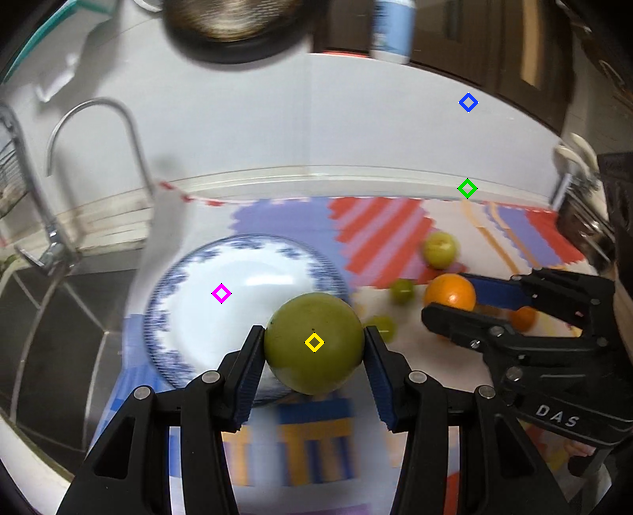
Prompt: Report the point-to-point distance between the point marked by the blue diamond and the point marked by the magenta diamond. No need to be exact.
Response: 493 millimetres

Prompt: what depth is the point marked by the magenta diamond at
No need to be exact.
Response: 262 millimetres

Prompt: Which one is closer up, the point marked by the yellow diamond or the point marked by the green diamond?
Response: The point marked by the yellow diamond

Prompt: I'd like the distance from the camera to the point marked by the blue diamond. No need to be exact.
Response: 286 millimetres

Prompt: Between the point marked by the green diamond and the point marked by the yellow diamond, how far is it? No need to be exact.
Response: 480 millimetres

